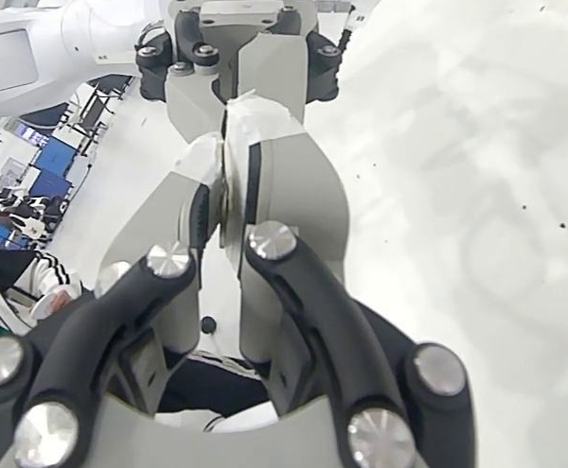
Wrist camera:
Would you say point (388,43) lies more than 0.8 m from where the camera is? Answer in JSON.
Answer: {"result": false}
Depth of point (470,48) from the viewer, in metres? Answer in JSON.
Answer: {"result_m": 0.341}
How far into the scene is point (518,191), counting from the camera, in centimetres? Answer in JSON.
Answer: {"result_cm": 26.9}
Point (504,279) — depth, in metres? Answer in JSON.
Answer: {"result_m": 0.258}
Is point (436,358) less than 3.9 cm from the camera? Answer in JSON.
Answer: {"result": false}
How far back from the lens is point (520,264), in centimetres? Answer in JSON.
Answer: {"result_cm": 25.5}
